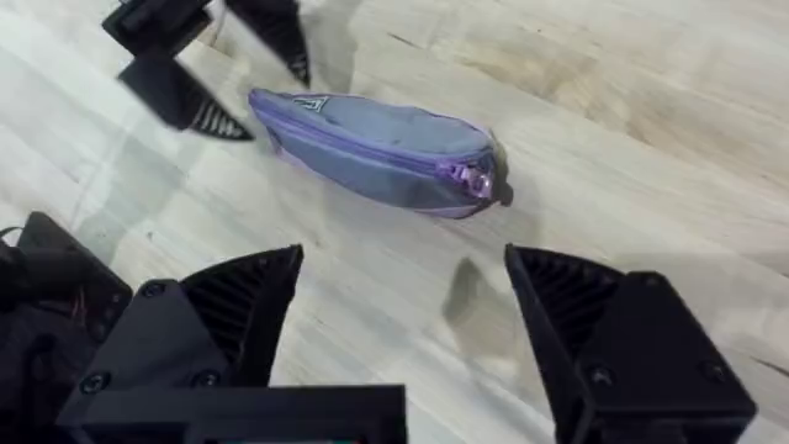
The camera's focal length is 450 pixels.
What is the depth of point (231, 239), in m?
0.478
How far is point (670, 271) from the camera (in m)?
0.336
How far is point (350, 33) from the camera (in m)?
0.446
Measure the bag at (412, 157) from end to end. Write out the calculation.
Actual span ≈ 21.0 cm
Opposite edges: (259, 121), (505, 180)
Apparent span = sqrt((505 - 259)^2 + (180 - 121)^2) = 253 px
